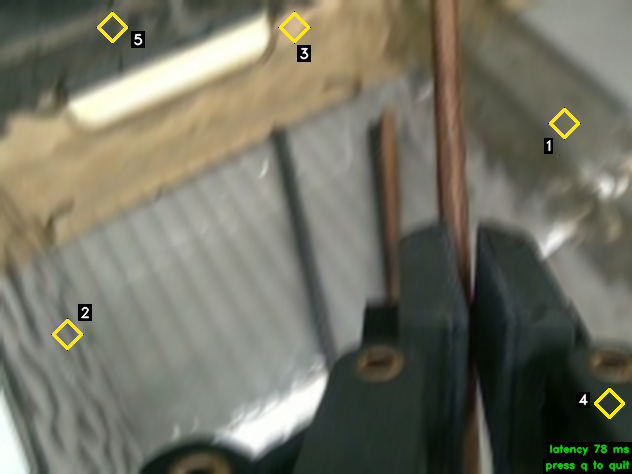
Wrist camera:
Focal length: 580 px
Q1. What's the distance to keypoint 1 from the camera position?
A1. 175 millimetres.

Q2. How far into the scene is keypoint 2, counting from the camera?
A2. 205 millimetres.

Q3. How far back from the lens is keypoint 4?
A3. 59 millimetres.

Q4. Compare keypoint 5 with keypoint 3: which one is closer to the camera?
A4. Keypoint 5.

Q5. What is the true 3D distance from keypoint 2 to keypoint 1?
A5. 178 millimetres.

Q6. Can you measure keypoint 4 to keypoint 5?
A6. 203 millimetres.

